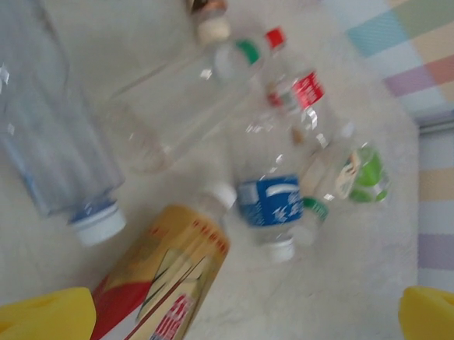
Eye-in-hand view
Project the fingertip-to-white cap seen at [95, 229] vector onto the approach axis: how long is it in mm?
Approx. 97 mm
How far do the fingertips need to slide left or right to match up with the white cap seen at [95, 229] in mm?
Left: 96 mm
